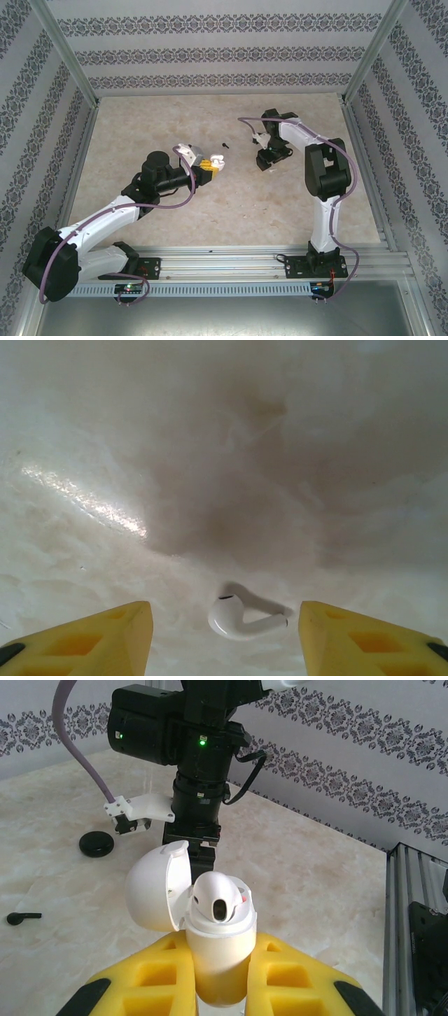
**Compute the up-down displacement of the white earbud seen at (229, 619) from the gripper's pointing axis in the gripper's own frame.**
Moving 1.8 centimetres down aligns it.

**how far till the fingertips are even with the white earbud seen at (229, 619)**
About 1.4 centimetres, forward only.

